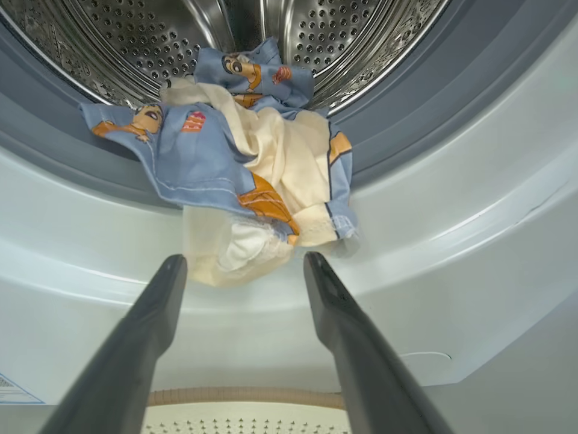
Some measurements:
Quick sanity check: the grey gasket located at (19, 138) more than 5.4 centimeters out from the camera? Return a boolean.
true
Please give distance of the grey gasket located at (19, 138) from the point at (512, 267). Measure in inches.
12.2 inches
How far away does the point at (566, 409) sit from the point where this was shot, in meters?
0.408 meters
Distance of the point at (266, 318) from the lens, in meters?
0.222 meters
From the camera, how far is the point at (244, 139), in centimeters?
14.6 centimeters
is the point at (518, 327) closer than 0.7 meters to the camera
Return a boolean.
true
